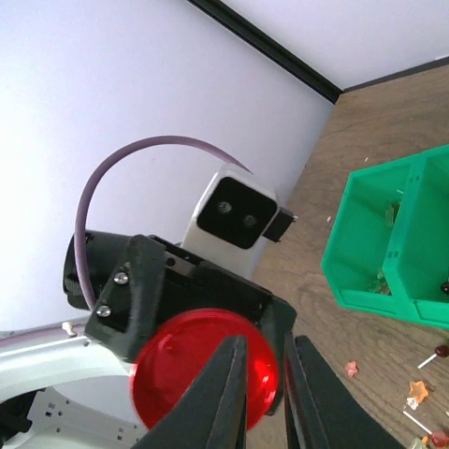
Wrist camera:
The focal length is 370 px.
lateral and vertical end effector move to the red lid at <172, 359> - 41 millimetres to the left, then 53 millimetres down
forward gap from the fingertips along the tool axis to the red lid at <172, 359> - 50 millimetres
